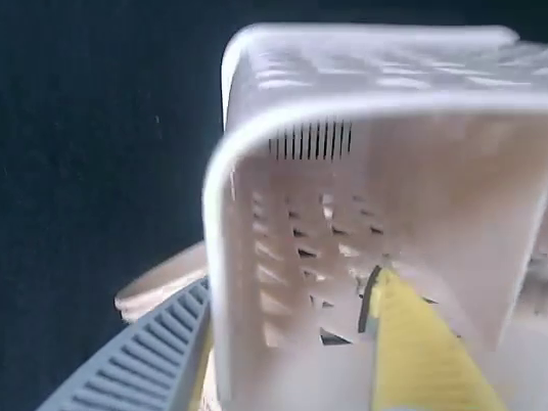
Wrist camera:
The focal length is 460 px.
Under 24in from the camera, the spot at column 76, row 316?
yep
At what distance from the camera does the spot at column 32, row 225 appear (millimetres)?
around 239mm
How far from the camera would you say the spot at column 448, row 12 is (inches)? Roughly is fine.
around 9in
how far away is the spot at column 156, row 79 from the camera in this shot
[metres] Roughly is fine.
around 0.24m
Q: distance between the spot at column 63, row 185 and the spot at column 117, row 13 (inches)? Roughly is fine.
around 4in
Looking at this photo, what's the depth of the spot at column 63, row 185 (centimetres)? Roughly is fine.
around 24cm
